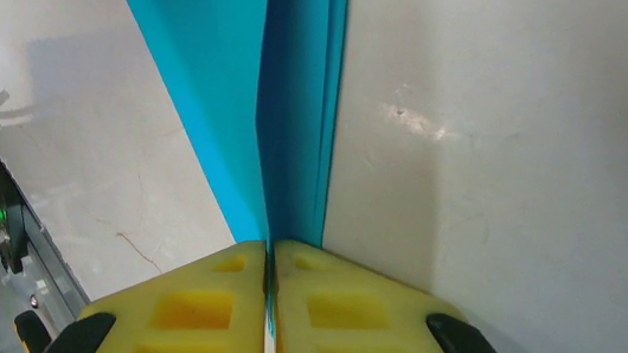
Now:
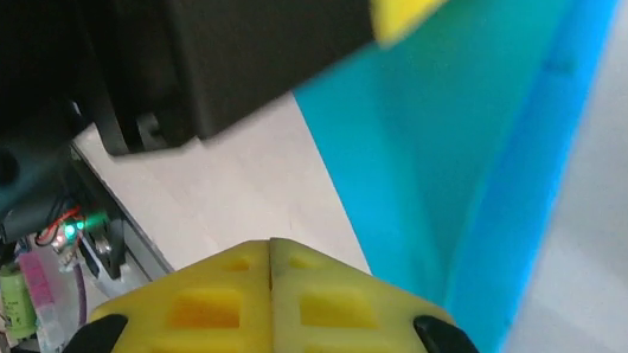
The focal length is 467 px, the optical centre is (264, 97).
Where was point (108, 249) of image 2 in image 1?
[6, 238]
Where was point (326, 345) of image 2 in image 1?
on the gripper
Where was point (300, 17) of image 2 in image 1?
out of view
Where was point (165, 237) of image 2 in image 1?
[52, 218]
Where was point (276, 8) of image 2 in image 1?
out of view
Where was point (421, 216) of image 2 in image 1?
[239, 142]
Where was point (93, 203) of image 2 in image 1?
out of view
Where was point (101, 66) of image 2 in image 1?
out of view
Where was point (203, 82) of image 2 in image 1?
out of view
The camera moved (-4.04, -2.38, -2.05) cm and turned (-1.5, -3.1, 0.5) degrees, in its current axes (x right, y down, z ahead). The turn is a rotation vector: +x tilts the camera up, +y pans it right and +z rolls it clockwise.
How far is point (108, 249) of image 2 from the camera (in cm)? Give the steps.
Match in image 1: (6, 238)
Lens distortion: small
Corrected for the turn = (6, 238) rotated by (1.5, 3.1, -0.5) degrees = (41, 223)
Parallax in x = 41 - 108 = -67 px
Pixels from centre = 41 - 264 = -223 px
Depth = (focal length * move right - pixels from centre * move ahead) / parallax = (467 * (-4.04) - (-223) * (-2.05)) / (-67) = (-1886.68 - 457.15) / (-67) = -2343.83 / (-67) = 35.0 cm
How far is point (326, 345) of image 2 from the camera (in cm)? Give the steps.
Match in image 1: it moves with the camera, so can't triangulate
Depth by eye: about 5.8 cm
